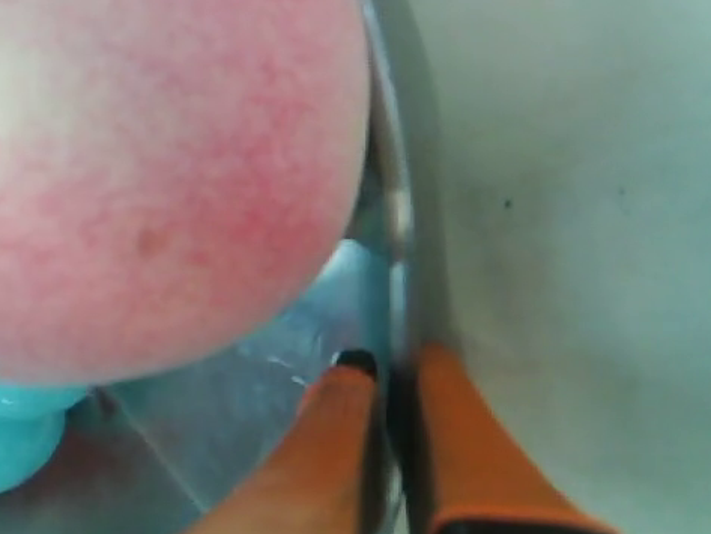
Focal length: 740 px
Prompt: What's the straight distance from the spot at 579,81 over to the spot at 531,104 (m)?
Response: A straight line from the spot at 579,81 to the spot at 531,104 would be 0.008 m long.

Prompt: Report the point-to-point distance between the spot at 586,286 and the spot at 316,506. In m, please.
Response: The estimated distance from the spot at 316,506 to the spot at 586,286 is 0.062 m.

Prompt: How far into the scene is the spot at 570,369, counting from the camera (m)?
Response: The spot at 570,369 sits 0.124 m from the camera.

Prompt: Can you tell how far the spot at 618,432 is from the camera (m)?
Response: Seen from the camera, the spot at 618,432 lies at a depth of 0.122 m.

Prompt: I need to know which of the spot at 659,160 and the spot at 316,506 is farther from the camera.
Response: In this photo, of the spot at 659,160 and the spot at 316,506, the more distant one is the spot at 659,160.

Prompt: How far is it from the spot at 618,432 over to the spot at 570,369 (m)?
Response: A straight line from the spot at 618,432 to the spot at 570,369 would be 0.012 m long.

